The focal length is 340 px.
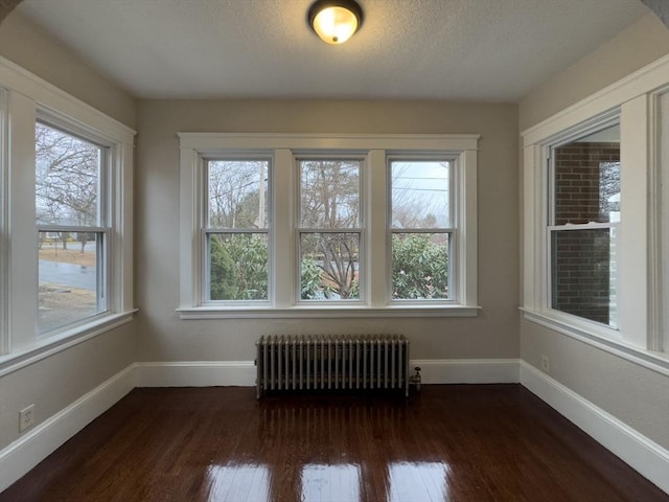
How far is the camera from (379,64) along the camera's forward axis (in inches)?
92.6

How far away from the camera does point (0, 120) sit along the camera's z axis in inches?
70.2

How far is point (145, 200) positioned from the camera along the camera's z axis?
9.59ft

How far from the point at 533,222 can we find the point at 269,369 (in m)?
2.51

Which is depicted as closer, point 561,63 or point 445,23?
point 445,23

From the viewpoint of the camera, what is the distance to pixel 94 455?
2.03 meters

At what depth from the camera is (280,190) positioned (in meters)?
2.93

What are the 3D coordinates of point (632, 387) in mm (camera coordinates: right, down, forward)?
(1735, 793, 1959)

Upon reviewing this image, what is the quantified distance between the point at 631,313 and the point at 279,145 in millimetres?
2725

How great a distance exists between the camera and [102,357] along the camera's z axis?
8.36ft

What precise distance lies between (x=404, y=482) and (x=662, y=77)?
2.54 meters

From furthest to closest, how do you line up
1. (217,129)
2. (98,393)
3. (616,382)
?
(217,129), (98,393), (616,382)

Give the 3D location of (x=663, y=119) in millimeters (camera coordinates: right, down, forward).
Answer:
(1772, -707, 1816)

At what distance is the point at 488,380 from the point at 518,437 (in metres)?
0.83

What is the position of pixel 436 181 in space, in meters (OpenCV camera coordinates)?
(0.94, -0.64, 3.09)

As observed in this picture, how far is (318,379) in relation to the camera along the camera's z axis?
2.76 metres

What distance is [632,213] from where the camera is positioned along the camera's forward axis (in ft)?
6.40

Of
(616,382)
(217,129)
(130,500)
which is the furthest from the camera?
(217,129)

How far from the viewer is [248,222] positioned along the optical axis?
3039 millimetres

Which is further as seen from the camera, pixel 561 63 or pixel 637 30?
pixel 561 63

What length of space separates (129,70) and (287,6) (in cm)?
140

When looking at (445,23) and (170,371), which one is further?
(170,371)

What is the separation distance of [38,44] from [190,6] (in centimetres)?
100
